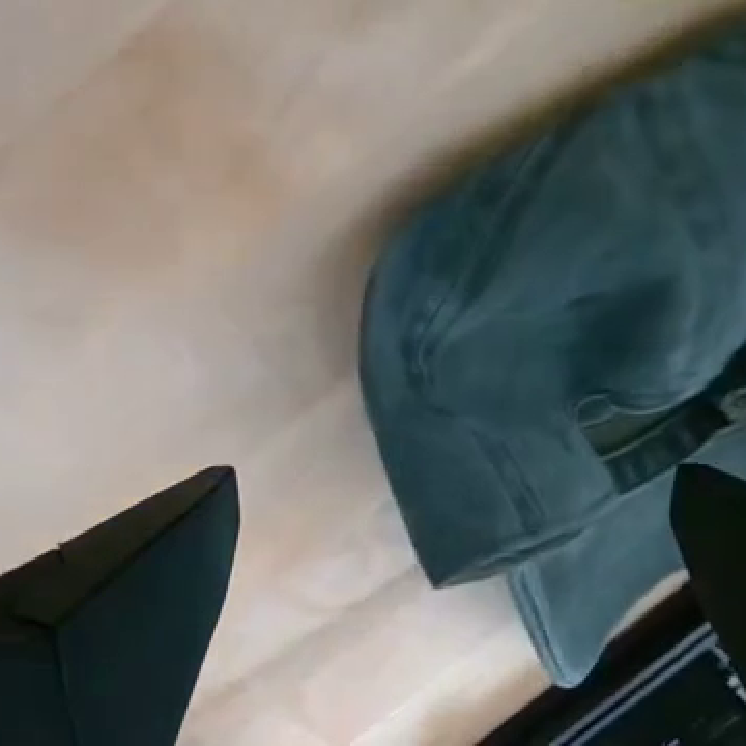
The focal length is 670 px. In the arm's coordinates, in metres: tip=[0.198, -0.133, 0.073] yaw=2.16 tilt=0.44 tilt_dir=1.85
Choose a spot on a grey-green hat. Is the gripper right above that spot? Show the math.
Grey-green hat: pixel (674, 311)
Spot straight below the gripper: (296, 318)
Offset right in the image ≈ 0.087 m
Offset up in the image ≈ 0.003 m
Image right, in the arm's axes = (cos(yaw), sin(yaw)) = (cos(2.16), sin(2.16)) = (-0.556, 0.831)
Image up, in the arm's axes = (-sin(yaw), cos(yaw)) = (-0.831, -0.556)
Move = offset right * image right + offset up * image up = 0.087 * (-0.556, 0.831) + 0.003 * (-0.831, -0.556) = (-0.051, 0.071) m
Target = tip + move = (0.198, -0.133) + (-0.051, 0.071) = (0.147, -0.062) m
Length of the move = sqrt((-0.051)^2 + 0.071^2) = 0.087 m
Lined up (within 0.02 m)? 0.087 >= 0.02, so no
